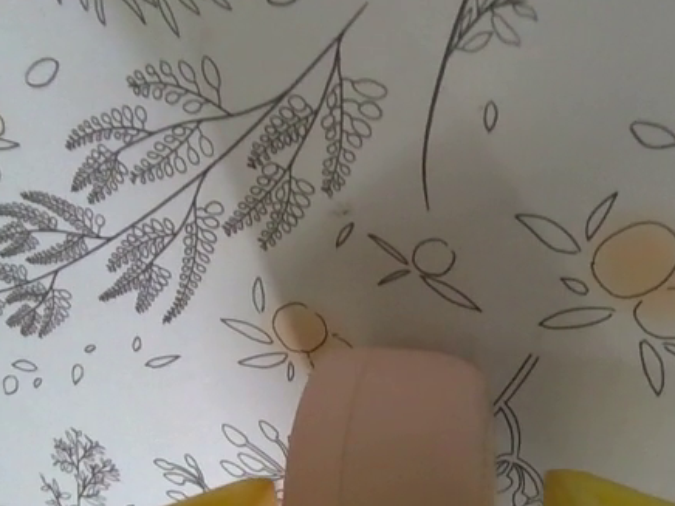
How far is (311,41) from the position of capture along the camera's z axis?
9.0cm

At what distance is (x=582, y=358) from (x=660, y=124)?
0.038 metres

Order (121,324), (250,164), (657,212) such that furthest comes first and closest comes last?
(121,324) > (250,164) > (657,212)

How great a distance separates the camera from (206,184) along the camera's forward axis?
4.16 inches

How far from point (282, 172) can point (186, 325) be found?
3.9 cm

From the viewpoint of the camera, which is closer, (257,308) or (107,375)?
(257,308)

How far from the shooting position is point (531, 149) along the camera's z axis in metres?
0.084

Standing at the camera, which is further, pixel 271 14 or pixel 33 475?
pixel 33 475

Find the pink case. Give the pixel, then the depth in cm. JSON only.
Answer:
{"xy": [387, 454], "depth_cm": 7.3}

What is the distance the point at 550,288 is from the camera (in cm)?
9.0

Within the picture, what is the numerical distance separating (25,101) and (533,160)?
0.088 m

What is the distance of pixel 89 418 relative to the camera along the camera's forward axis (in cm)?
14.1

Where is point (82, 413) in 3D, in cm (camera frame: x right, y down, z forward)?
(-5.7, 3.7, 14.1)

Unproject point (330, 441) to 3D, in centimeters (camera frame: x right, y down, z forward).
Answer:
(-0.1, 2.4, 7.6)

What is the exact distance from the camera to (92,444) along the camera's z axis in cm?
14.4

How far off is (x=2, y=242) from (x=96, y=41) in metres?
0.050

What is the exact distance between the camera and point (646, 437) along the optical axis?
0.094 metres

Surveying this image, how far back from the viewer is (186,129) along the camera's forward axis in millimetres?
103
